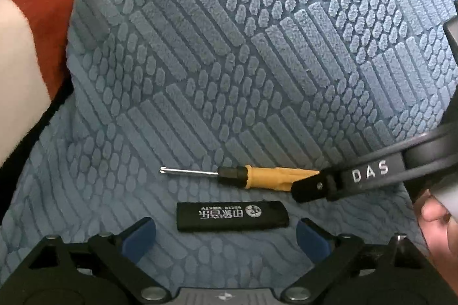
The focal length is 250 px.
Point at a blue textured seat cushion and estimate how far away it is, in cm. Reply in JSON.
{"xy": [227, 74], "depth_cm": 17.2}
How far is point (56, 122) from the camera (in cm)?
15.4
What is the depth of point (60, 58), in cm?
14.8
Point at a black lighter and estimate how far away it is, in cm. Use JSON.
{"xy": [232, 217], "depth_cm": 17.4}
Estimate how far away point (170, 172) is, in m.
0.19
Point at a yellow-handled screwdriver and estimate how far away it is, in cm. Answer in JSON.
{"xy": [260, 176], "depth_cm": 19.6}
